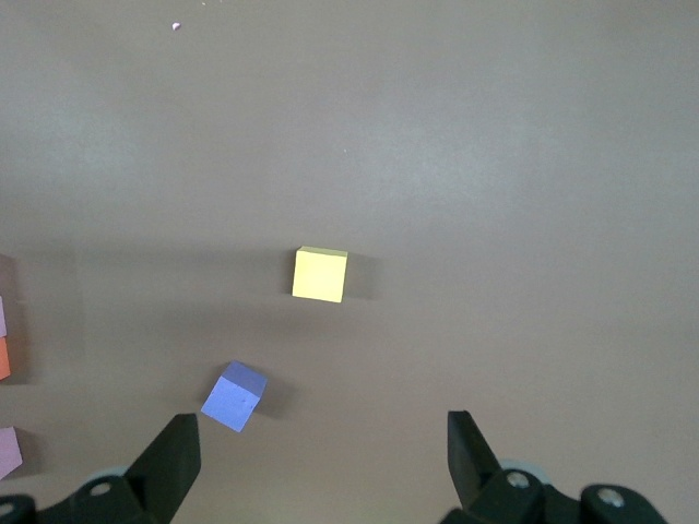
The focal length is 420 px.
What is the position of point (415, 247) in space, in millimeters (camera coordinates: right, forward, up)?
(88, 585, 23)

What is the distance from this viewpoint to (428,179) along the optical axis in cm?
57.2

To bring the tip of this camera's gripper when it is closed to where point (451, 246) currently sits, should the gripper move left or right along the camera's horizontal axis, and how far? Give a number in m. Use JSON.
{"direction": "right", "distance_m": 0.148}

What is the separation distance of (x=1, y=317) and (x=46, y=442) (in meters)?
0.201

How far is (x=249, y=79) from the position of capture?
0.555 meters

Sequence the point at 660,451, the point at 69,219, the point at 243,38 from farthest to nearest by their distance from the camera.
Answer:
the point at 660,451
the point at 69,219
the point at 243,38

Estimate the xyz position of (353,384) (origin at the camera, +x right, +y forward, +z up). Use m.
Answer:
(0.002, 0.616, -0.177)

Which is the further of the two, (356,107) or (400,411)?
(400,411)

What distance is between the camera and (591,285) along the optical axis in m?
0.590

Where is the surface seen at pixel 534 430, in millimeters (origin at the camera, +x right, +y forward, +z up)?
(271, 624, -248)

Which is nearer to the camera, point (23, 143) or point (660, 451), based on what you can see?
point (23, 143)

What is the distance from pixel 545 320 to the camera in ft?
1.963

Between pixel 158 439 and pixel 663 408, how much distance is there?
72.9 centimetres

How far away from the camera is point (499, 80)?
0.552 m

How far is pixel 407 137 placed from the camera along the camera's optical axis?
1.850 feet

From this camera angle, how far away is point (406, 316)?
1.967 ft

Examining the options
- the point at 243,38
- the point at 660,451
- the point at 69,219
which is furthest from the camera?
the point at 660,451

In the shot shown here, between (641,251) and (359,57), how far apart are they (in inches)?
18.44

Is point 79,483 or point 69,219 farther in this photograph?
point 79,483

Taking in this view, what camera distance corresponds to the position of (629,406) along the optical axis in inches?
24.26

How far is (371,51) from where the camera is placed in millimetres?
548

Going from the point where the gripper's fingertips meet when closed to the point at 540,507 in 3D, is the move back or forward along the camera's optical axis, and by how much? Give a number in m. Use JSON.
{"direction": "back", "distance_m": 0.068}

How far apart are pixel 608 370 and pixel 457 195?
0.340m

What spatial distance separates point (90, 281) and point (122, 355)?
117 mm

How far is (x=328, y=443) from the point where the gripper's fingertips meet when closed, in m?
0.512

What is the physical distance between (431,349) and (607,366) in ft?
0.844

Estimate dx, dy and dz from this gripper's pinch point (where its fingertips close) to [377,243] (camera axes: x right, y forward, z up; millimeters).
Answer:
(46, 421, 87)
